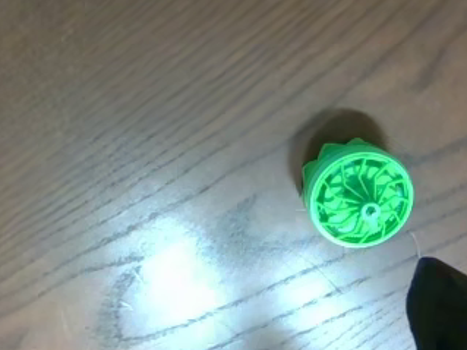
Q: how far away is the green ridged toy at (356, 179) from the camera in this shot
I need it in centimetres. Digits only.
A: 22.8
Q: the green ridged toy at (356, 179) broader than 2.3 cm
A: yes
